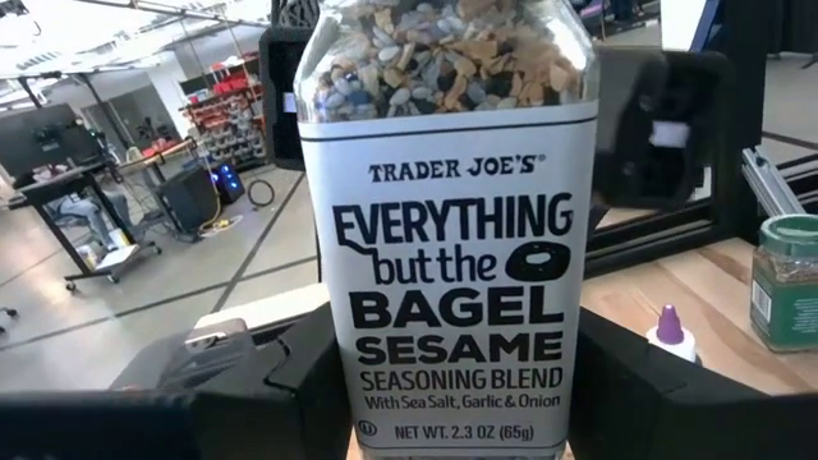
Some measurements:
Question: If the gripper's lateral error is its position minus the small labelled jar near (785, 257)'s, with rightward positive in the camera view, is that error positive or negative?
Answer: Negative

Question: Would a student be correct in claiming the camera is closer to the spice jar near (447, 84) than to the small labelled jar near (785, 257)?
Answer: Yes

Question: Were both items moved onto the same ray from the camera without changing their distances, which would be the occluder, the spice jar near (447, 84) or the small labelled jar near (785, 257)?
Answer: The spice jar

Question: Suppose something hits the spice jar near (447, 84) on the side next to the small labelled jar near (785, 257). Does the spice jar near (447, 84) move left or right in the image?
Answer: Left

